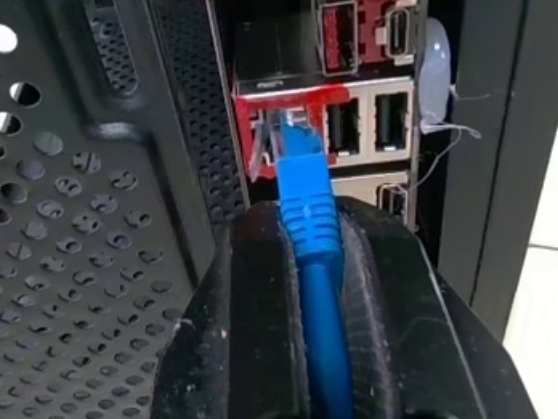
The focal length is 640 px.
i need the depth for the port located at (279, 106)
10.7 centimetres
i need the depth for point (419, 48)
10.6 centimetres
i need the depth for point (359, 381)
7.2 centimetres
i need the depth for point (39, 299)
13.9 centimetres
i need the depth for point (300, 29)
10.8 centimetres
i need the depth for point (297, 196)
8.8 centimetres
